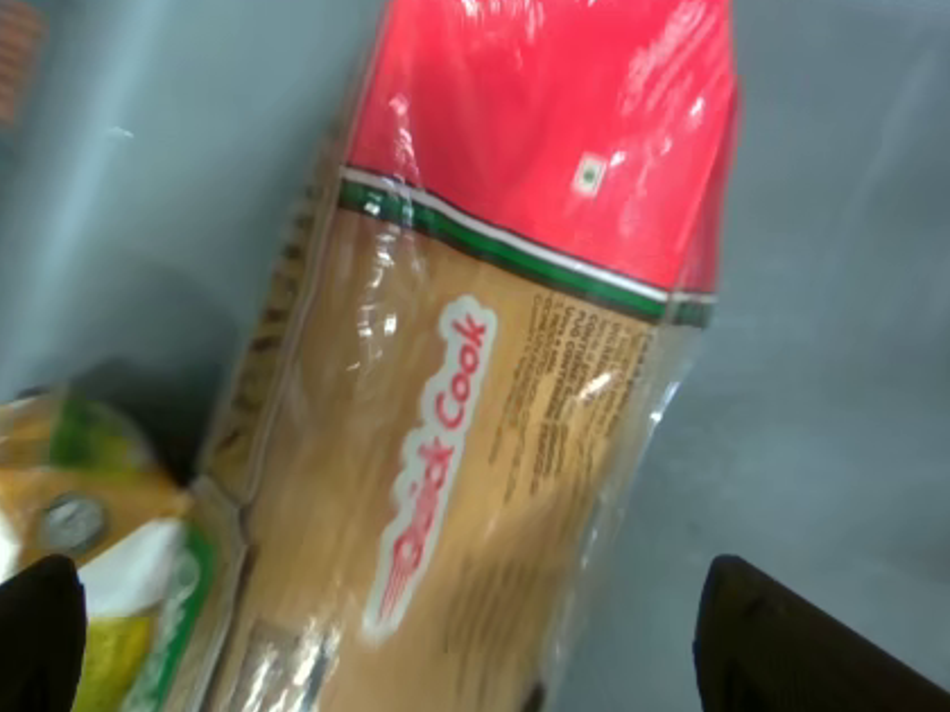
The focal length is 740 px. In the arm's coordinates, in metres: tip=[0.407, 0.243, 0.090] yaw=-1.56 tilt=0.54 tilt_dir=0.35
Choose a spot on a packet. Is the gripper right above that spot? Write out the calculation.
Packet: at (62, 491)
Where the gripper would land: (388, 574)
Error right in the picture ≈ -0.057 m
Error up in the picture ≈ 0.009 m
Picture right, in the arm's axes = (cos(yaw), sin(yaw)) = (cos(-1.56), sin(-1.56)) = (0.011, -1.000)
Picture up, in the arm's axes = (-sin(yaw), cos(yaw)) = (1.000, 0.011)
Move = error right · picture right + error up · picture up = -0.057 · (0.011, -1.000) + 0.009 · (1.000, 0.011) = (0.008, 0.057) m
Target = tip + move = (0.407, 0.243) + (0.008, 0.057) = (0.415, 0.300) m
Length of the move = √(0.008² + 0.057²) = 0.058 m
Lined up (within 0.02 m)? 0.058 ≥ 0.02, so no
